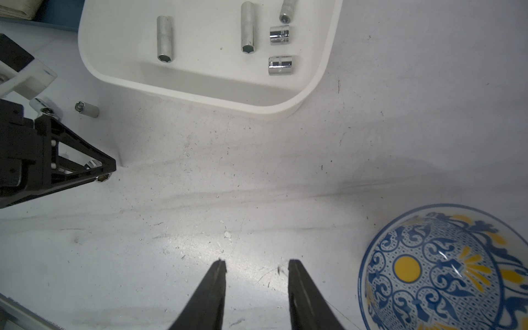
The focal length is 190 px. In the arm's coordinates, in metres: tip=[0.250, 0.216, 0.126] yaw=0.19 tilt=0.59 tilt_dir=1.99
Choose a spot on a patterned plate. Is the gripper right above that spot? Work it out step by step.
Patterned plate: pixel (444, 272)
Going straight down, the gripper lands at: (274, 225)
Error right in the picture ≈ 0.155 m
Error up in the picture ≈ -0.030 m
Picture right, in the arm's axes = (cos(yaw), sin(yaw)) = (cos(0.19), sin(0.19)) = (0.982, 0.189)
Picture up, in the arm's axes = (-sin(yaw), cos(yaw)) = (-0.189, 0.982)
Move = error right × picture right + error up × picture up = 0.155 × (0.982, 0.189) + (-0.030) × (-0.189, 0.982) = (0.158, 0.000) m
New position = tip + move = (0.250, 0.216) + (0.158, 0.000) = (0.408, 0.216) m
Length of the move = √(0.158² + 0.000²) = 0.158 m
Lined up (within 0.02 m)? 0.158 ≥ 0.02, so no
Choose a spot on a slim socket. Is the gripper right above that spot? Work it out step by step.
Slim socket: pixel (164, 21)
Going straight down, the gripper lands at: (274, 225)
Error right in the picture ≈ -0.138 m
Error up in the picture ≈ 0.233 m
Picture right, in the arm's axes = (cos(yaw), sin(yaw)) = (cos(0.19), sin(0.19)) = (0.982, 0.189)
Picture up, in the arm's axes = (-sin(yaw), cos(yaw)) = (-0.189, 0.982)
Move = error right × picture right + error up × picture up = -0.138 × (0.982, 0.189) + 0.233 × (-0.189, 0.982) = (-0.180, 0.203) m
New position = tip + move = (0.250, 0.216) + (-0.180, 0.203) = (0.070, 0.419) m
Length of the move = √((-0.180)² + 0.203²) = 0.271 m
Lined up (within 0.02 m)? 0.271 ≥ 0.02, so no
